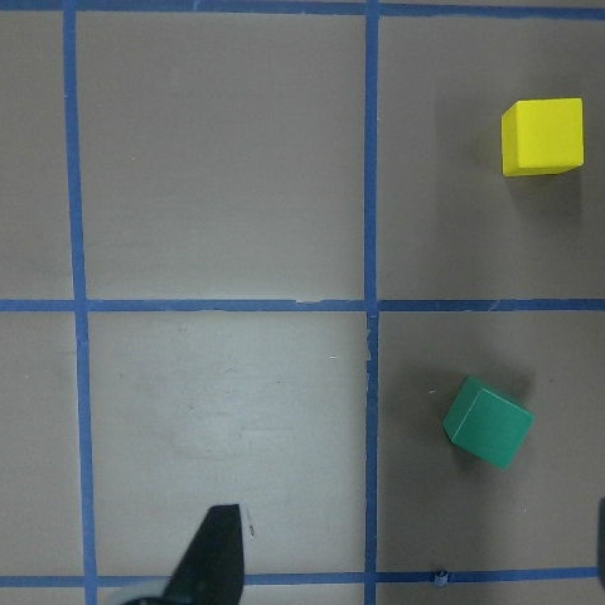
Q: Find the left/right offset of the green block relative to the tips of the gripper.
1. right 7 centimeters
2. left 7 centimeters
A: 1
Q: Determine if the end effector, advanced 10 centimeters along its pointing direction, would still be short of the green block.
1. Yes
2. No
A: 1
